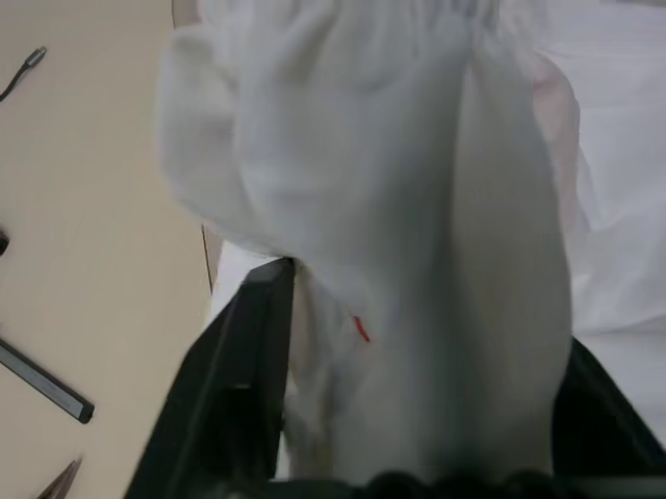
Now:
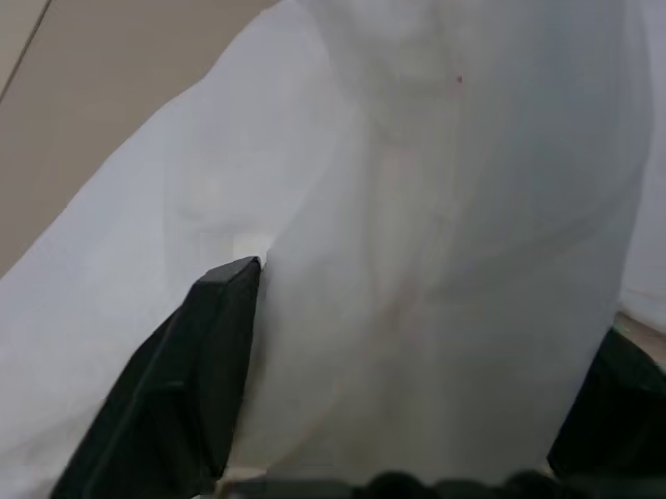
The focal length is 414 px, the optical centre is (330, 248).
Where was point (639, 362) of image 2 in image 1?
on the gripper
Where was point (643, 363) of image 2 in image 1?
on the gripper
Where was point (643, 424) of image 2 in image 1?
on the gripper
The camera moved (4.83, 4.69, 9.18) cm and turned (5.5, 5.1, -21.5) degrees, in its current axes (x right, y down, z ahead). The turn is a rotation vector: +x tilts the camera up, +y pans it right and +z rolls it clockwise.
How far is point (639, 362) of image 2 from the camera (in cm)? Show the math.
In image 1: it moves with the camera, so can't triangulate
Estimated depth ≈ 6.4 cm
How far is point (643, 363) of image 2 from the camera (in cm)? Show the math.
In image 1: it moves with the camera, so can't triangulate
Estimated depth ≈ 6.4 cm
